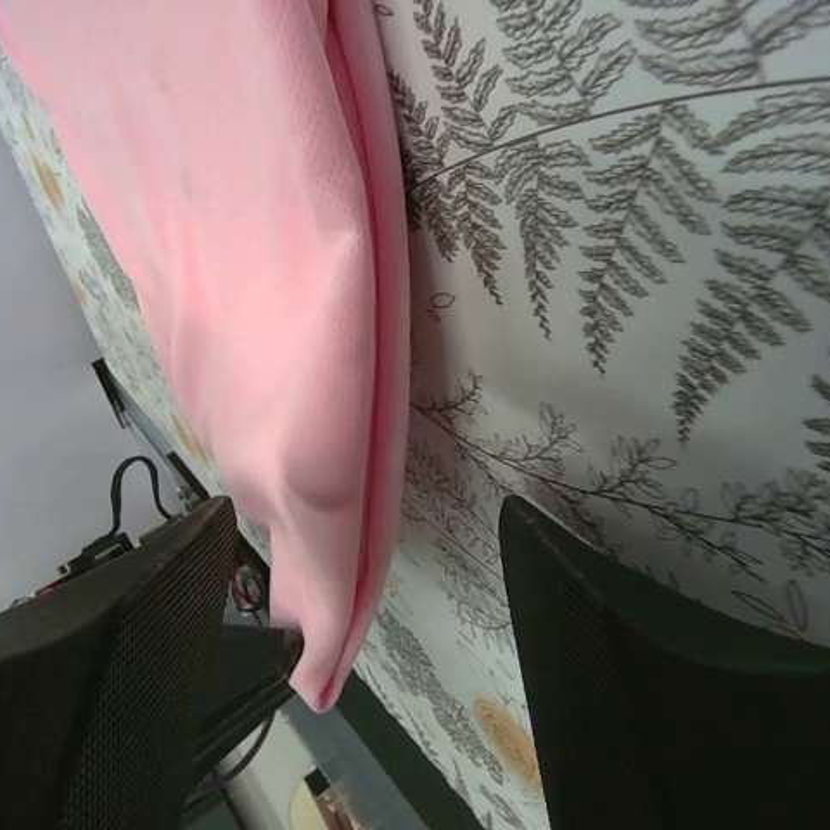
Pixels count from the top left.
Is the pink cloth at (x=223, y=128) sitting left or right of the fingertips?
Left.
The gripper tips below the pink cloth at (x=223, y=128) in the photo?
Yes.
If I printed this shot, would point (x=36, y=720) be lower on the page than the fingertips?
Yes.
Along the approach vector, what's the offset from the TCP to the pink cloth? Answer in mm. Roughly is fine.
82 mm.
